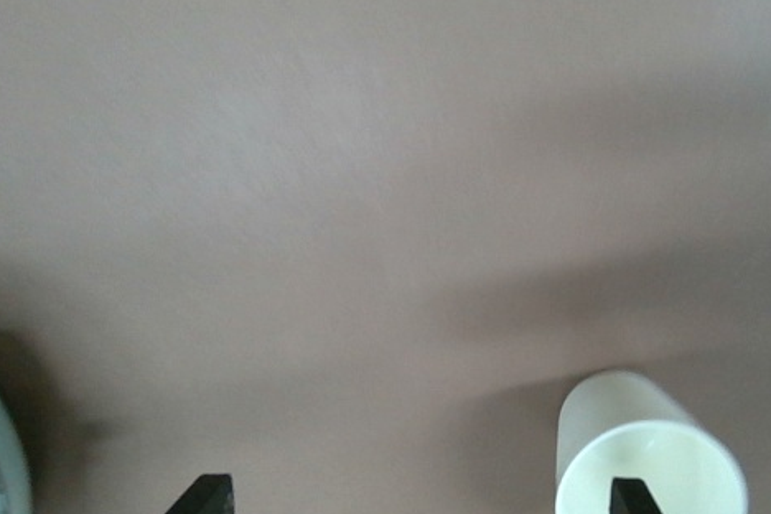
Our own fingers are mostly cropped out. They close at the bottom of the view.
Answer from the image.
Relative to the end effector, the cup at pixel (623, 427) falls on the right.
